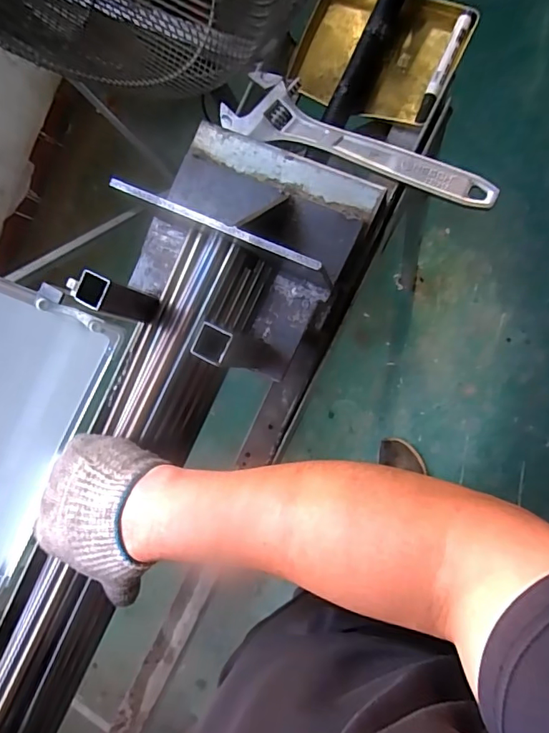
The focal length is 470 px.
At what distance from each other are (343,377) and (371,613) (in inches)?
43.59

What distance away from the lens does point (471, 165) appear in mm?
1363

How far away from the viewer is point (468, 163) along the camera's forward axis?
4.454ft

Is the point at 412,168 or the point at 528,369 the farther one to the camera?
the point at 528,369

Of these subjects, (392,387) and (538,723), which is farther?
(392,387)

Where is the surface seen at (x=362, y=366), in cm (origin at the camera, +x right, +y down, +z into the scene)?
(25.7, 0.1, 137.9)

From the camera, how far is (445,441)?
130.7cm

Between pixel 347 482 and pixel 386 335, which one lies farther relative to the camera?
pixel 386 335

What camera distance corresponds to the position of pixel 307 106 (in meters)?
0.541

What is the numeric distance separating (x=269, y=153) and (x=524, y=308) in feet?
3.642

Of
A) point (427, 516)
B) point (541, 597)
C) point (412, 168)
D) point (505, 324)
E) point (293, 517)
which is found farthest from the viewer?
point (505, 324)

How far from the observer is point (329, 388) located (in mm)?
1398

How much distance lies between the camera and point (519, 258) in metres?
1.329

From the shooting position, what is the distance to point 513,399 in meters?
1.311

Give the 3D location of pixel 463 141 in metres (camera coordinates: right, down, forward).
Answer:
(0.546, -0.649, 1.369)

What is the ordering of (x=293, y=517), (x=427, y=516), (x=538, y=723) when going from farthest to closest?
(x=293, y=517)
(x=427, y=516)
(x=538, y=723)

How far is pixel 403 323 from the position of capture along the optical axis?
1353mm

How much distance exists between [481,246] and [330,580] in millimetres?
1283

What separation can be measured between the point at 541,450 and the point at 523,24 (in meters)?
1.174

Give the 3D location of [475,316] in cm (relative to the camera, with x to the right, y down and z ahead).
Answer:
(55.2, -13.7, 130.5)

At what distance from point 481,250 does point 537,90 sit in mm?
478

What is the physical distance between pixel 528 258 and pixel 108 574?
1.355 meters

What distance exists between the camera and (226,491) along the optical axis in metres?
0.337
